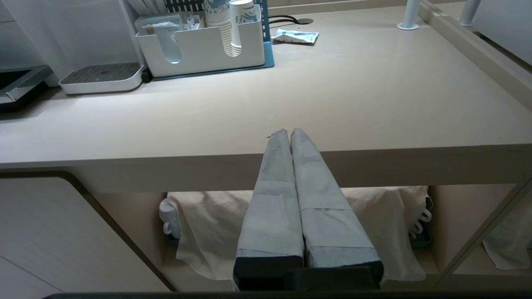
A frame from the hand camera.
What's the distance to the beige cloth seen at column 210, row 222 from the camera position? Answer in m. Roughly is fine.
0.80 meters
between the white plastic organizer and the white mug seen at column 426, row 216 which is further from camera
The white mug
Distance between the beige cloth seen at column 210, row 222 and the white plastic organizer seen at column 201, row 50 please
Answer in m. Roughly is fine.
0.48 meters
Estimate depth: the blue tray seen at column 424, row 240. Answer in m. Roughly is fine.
0.79 meters
